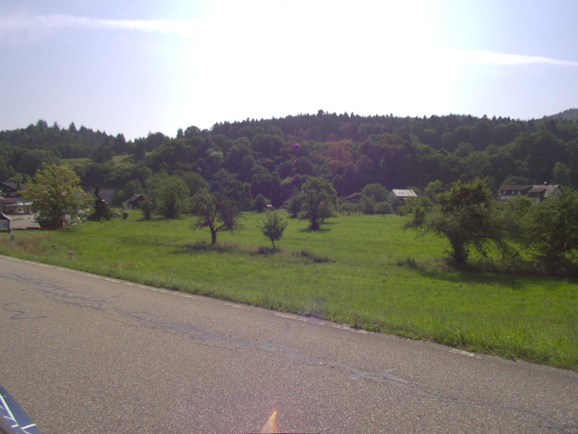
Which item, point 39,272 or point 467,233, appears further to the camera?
point 467,233

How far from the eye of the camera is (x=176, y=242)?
1987 inches

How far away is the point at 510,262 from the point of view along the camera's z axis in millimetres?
30029

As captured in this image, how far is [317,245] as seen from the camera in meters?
48.1

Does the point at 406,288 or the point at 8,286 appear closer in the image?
the point at 8,286

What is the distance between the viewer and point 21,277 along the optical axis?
10878 millimetres

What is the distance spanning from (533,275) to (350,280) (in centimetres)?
1569

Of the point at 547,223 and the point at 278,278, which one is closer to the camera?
the point at 278,278

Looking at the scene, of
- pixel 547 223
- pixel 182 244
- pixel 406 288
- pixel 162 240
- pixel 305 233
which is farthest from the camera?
pixel 305 233

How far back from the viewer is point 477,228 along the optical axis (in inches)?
1190

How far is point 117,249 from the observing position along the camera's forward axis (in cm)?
4325

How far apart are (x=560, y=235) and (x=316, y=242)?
2900 cm

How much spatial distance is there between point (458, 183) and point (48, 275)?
31.1 m

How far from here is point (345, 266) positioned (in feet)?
112

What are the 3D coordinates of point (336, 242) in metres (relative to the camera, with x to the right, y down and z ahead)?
(6.89, 3.60, 52.43)

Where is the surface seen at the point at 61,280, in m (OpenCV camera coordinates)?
(-6.64, 1.80, 10.43)

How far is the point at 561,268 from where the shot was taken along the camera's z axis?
30443 millimetres

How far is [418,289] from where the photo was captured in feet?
78.5

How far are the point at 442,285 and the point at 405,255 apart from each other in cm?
1553

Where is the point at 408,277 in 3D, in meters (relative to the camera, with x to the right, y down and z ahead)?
(9.58, 4.73, 29.00)

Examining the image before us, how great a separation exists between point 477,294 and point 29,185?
66867 millimetres

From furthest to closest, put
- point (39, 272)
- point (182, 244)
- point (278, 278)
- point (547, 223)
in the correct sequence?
point (182, 244) → point (547, 223) → point (278, 278) → point (39, 272)

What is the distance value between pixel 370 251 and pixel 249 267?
56.9ft
